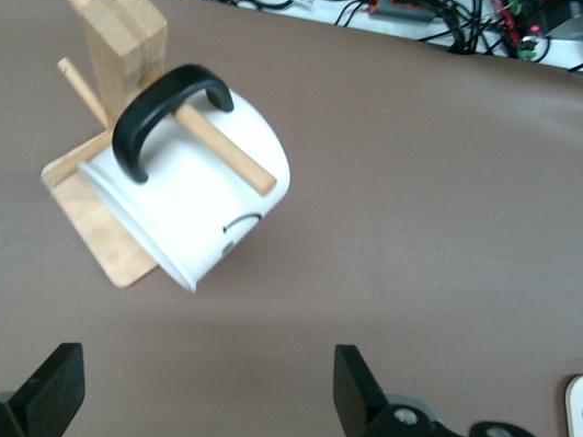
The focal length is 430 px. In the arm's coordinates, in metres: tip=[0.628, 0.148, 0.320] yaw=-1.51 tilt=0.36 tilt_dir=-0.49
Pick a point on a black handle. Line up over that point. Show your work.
Black handle: pixel (184, 81)
Where the gripper would land: (172, 324)
Offset right in the picture ≈ -0.011 m (as if seen from straight overhead; perspective puts the point's pixel right of the landing spot)
Offset up in the picture ≈ 0.118 m
Picture right, in the arm's axes = (cos(yaw), sin(yaw)) = (cos(-1.51), sin(-1.51)) = (0.061, -0.998)
Picture up, in the arm's axes = (-sin(yaw), cos(yaw)) = (0.998, 0.061)
Move = offset right · picture right + offset up · picture up = -0.011 · (0.061, -0.998) + 0.118 · (0.998, 0.061) = (0.117, 0.018) m
Goal = tip + move = (0.628, 0.148) + (0.117, 0.018) = (0.745, 0.166) m
Length of the move = √(0.117² + 0.018²) = 0.118 m
Lined up before moving (within 0.02 m)? 0.118 ≥ 0.02, so no
